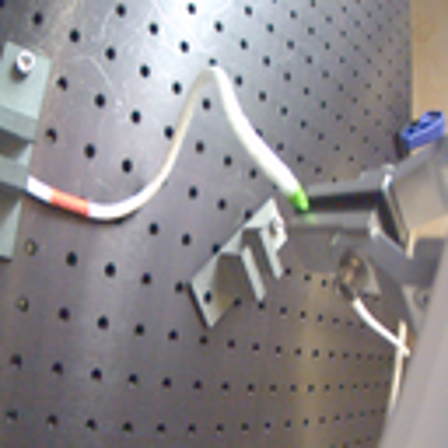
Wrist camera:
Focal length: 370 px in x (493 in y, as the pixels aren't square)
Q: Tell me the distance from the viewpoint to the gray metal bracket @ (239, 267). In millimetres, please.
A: About 244 mm
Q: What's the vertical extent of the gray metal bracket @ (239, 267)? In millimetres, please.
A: About 29 mm
